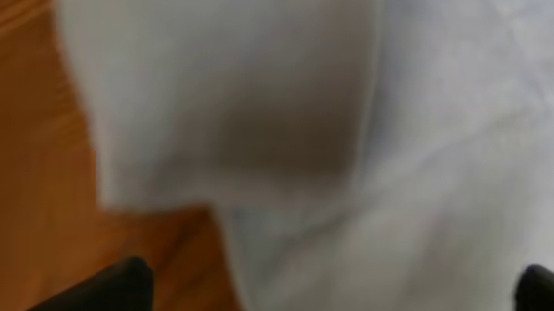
How big is the gap between the gripper tips and the pale cloth near [547, 156]? Tell me briefly.
Something like 0.10 metres.
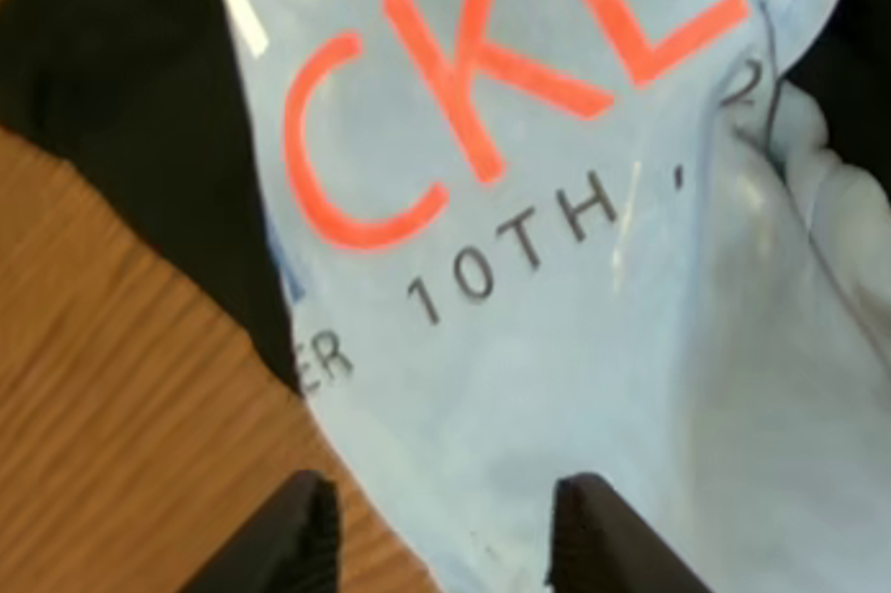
How big is the gap between the gripper tips and the dark garment near [103, 75]? Tell me briefly.
Something like 0.24 metres.
